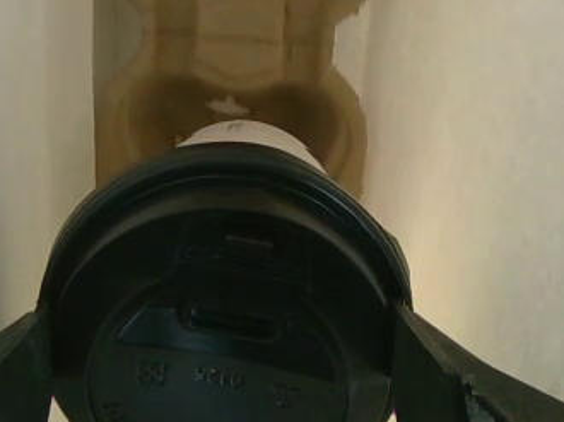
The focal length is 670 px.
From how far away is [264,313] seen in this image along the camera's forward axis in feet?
0.469

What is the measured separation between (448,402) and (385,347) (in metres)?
0.043

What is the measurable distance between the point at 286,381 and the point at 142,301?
3.7 cm

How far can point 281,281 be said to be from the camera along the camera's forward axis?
5.52 inches

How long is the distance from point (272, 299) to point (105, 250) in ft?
0.119

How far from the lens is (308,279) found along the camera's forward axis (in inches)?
5.52

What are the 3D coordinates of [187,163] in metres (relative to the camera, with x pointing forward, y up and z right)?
(0.142, 0.010, -0.020)

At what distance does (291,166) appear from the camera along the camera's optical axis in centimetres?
14.5

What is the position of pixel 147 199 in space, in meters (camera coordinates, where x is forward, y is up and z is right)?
(0.140, 0.002, -0.028)

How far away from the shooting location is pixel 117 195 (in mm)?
141

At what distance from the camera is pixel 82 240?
0.142 m

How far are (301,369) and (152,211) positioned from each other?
48mm

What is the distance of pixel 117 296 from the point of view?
0.140 m

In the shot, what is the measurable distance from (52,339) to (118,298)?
0.67 inches

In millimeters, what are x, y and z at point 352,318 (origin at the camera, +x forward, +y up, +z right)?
(143, -23, 15)

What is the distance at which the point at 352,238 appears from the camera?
14.4 cm

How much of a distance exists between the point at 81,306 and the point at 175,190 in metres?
0.032

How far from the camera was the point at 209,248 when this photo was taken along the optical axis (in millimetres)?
138
